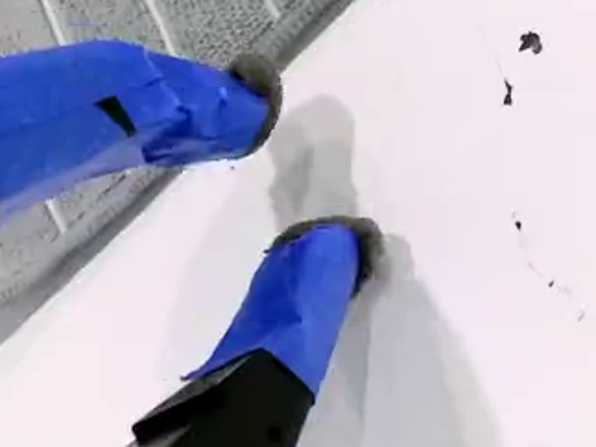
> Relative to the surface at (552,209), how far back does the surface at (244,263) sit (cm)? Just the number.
4.1
